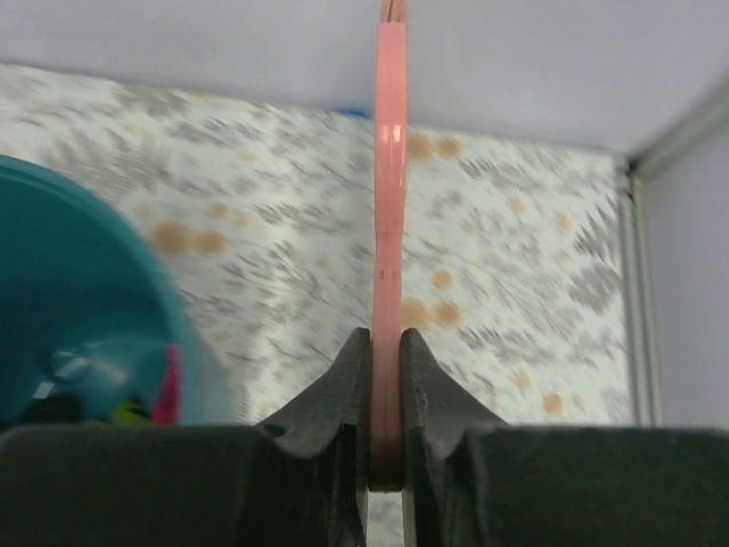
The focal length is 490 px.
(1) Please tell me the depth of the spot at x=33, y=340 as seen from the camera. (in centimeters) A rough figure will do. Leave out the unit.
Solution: 43
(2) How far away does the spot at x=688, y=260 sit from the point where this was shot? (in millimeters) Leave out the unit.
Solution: 532
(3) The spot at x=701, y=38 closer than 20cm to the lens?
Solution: No
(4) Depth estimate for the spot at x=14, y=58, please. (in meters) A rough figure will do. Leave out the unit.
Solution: 0.56
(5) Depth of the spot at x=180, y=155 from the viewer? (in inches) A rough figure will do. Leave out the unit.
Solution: 22
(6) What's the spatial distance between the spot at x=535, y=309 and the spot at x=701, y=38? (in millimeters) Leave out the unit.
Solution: 297
